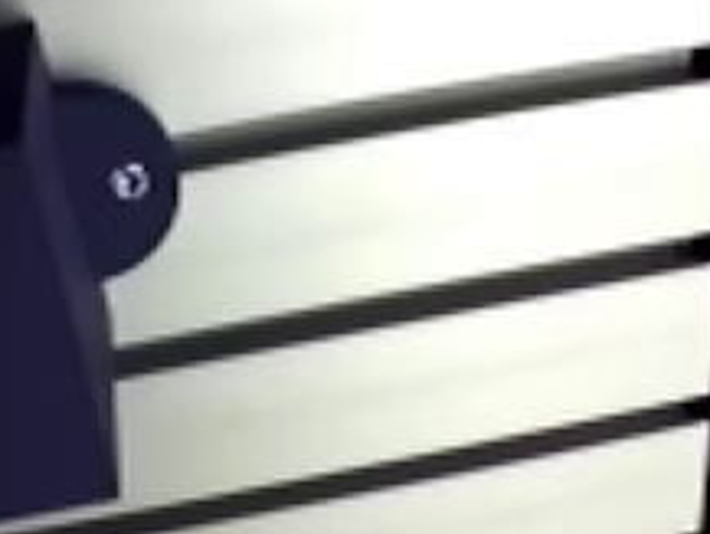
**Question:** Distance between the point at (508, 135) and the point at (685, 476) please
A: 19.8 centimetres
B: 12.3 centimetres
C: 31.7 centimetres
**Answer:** B

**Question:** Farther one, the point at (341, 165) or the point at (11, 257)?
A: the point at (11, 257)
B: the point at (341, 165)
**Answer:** B

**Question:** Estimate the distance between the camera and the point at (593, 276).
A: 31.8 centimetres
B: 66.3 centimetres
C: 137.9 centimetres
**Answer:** A

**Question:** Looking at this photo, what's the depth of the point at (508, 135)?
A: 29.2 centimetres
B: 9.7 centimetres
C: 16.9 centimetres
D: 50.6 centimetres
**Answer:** A

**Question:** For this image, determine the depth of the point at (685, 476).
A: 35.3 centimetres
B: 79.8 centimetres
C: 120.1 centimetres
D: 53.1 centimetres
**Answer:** A

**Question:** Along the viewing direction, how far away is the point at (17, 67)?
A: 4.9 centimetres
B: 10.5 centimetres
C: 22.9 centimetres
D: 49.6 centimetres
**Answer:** C

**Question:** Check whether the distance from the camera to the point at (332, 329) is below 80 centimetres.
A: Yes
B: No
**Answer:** A

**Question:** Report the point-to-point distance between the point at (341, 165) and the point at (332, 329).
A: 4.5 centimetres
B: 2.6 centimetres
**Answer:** A

